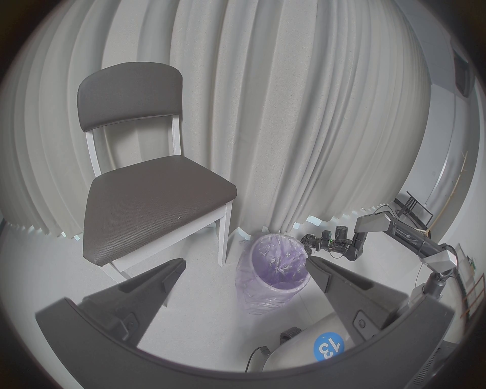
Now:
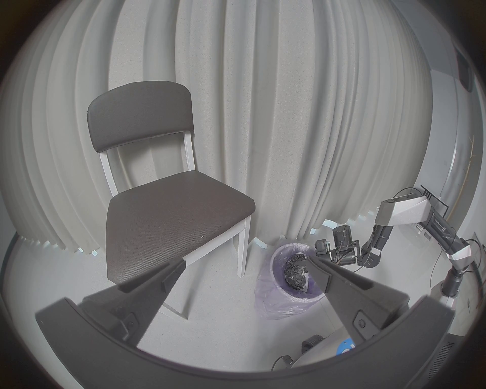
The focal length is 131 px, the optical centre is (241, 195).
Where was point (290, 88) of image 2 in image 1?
[283, 80]
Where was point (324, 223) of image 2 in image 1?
[308, 219]
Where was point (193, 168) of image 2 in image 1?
[179, 152]
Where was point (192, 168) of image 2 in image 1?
[178, 152]
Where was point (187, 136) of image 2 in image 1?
[176, 120]
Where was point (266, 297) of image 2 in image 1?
[244, 286]
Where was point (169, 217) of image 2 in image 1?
[148, 197]
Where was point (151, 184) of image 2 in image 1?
[135, 166]
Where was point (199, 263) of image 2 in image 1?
[179, 248]
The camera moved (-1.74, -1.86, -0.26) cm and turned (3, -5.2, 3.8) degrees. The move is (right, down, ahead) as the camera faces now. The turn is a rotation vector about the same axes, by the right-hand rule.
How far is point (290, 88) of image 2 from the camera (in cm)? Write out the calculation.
In image 1: (283, 80)
Lens distortion: too large to triangulate
Depth by eye: about 36.8 cm
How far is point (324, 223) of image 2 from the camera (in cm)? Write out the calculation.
In image 1: (308, 219)
Lens distortion: too large to triangulate
Depth by eye: about 93.8 cm
